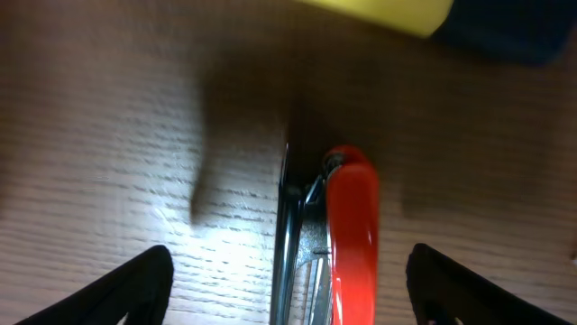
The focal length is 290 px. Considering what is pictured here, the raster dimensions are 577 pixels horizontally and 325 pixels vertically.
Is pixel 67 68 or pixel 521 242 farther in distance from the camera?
pixel 521 242

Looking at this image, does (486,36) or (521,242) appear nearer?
(486,36)

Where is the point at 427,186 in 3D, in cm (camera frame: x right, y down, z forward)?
(5.2, 0.9, 10.7)

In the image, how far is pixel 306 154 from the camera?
10.2 cm

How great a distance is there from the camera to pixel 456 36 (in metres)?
0.080

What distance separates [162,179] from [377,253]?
3.00 inches

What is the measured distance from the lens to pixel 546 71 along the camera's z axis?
0.095m

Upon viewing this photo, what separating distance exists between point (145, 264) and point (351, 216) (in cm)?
5.8

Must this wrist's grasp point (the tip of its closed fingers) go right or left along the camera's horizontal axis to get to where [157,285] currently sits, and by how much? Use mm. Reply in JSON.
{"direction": "left", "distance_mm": 38}

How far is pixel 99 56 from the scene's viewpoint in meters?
0.091

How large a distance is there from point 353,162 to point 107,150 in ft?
0.271

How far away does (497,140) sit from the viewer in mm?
102

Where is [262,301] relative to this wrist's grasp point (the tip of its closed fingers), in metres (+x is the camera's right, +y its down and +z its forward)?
(-0.009, 0.023, 0.026)

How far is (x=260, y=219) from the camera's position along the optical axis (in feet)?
0.358

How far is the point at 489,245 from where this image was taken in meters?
0.115

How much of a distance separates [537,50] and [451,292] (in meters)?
0.070

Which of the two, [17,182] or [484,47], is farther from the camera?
[17,182]

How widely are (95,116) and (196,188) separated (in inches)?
1.61

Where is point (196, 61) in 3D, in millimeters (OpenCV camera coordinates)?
(-28, -31, 92)

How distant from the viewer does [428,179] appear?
10.6cm

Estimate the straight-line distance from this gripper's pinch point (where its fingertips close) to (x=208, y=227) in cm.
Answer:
3.4

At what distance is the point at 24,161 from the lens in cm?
10.1

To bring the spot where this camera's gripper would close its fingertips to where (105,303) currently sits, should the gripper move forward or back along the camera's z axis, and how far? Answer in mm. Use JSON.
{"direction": "back", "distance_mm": 32}

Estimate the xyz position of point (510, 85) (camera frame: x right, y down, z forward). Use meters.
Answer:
(0.075, -0.025, 0.096)
